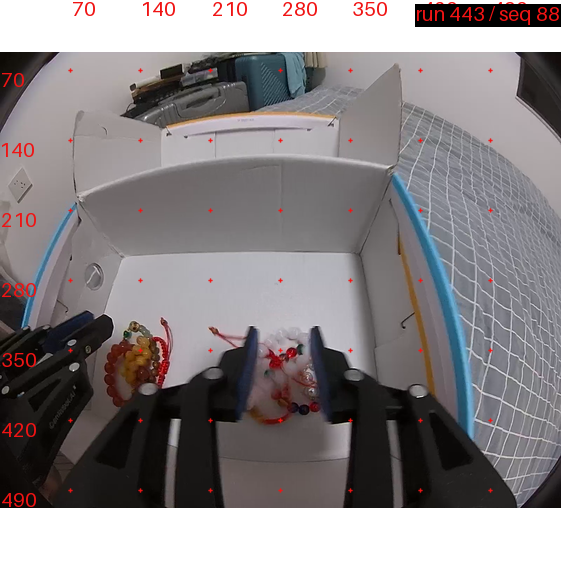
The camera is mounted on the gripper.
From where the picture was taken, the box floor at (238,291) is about 22.7 centimetres away.
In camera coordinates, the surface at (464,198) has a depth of 37.3 centimetres.
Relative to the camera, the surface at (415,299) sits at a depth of 12.8 centimetres.
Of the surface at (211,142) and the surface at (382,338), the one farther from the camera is the surface at (211,142).
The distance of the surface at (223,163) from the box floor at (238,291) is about 12.9 centimetres.
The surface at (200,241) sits 23.3 centimetres from the camera.
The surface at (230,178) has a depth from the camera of 16.5 centimetres.
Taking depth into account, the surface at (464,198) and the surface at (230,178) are 54.6 centimetres apart.
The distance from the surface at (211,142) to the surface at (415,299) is 40.6 centimetres.
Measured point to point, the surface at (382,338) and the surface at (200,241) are 21.9 centimetres apart.
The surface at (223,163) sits 15.2 centimetres from the camera.
